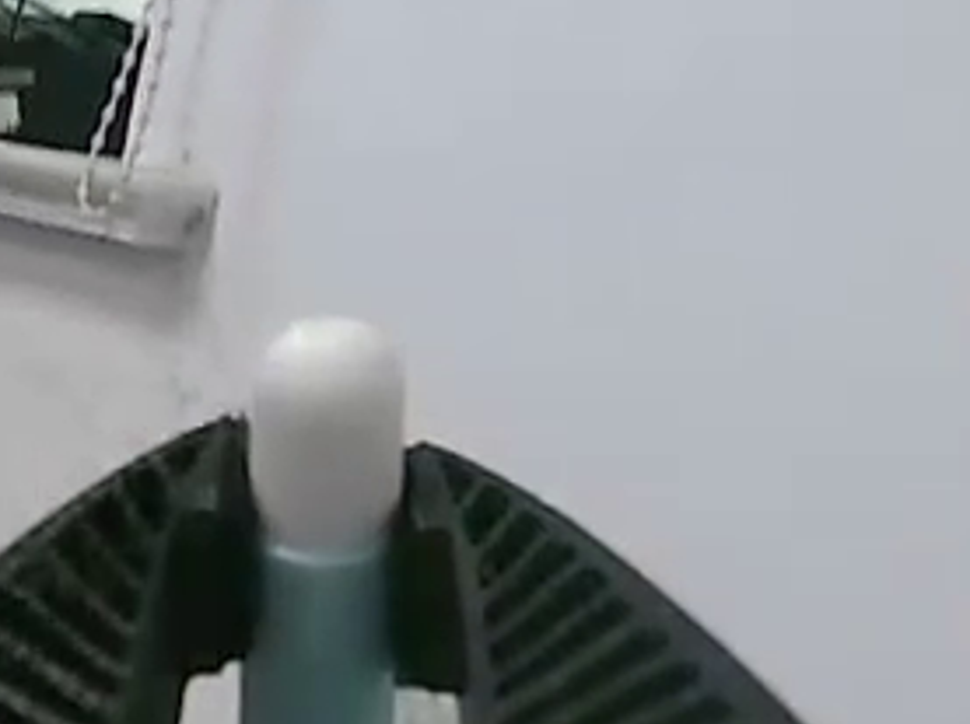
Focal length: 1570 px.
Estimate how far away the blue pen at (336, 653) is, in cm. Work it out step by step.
Physical span ≈ 1.1 cm
Edges: (252, 650), (389, 656)
Apparent span = sqrt((389 - 252)^2 + (656 - 650)^2) = 137 px
Distance = focal length * physical span / apparent span = 1570 * 1.1 / 137 = 12.6 cm
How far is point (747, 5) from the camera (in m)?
0.53
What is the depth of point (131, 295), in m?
0.67
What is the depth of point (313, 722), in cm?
12.3
